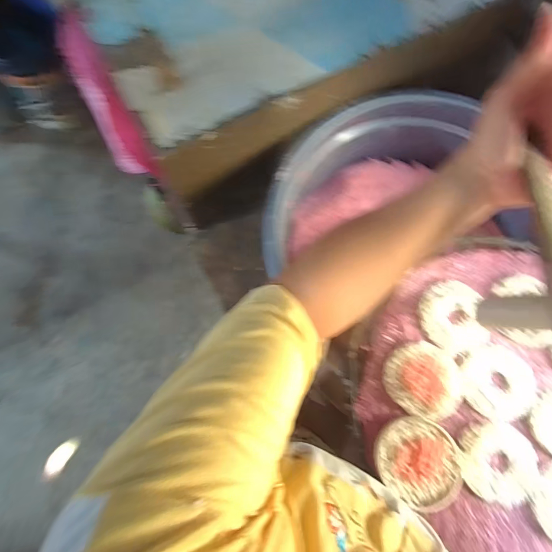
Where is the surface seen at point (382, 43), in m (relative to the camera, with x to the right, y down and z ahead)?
(0.126, -0.274, 0.399)

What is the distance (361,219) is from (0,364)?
1.434 m

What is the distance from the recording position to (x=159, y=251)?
52.98 inches

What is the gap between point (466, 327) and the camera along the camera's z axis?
394 mm

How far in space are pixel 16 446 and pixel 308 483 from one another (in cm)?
145.6

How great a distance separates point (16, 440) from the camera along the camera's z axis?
1.231 m

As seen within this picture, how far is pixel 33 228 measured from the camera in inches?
54.67

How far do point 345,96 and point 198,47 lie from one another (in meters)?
0.187

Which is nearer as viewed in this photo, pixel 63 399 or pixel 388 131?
pixel 388 131

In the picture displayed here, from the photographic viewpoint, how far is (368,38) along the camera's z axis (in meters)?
0.402

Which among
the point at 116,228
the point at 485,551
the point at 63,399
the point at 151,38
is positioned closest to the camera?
the point at 485,551

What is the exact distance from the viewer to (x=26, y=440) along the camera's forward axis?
1.243 m

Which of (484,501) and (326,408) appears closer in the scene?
(484,501)

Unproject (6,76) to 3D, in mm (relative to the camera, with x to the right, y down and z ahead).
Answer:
(-906, -670, 1134)

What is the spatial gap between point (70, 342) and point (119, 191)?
655 millimetres

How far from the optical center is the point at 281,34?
0.399m

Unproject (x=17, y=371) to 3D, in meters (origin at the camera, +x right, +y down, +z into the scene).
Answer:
(-0.938, 0.348, 1.226)

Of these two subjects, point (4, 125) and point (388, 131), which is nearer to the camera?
point (388, 131)

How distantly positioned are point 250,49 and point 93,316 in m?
1.281

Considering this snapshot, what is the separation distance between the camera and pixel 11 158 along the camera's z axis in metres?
1.397

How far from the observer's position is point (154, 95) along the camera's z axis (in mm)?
374

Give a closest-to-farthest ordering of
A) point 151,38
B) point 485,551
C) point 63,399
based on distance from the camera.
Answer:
point 485,551
point 151,38
point 63,399

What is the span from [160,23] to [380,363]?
1.556ft
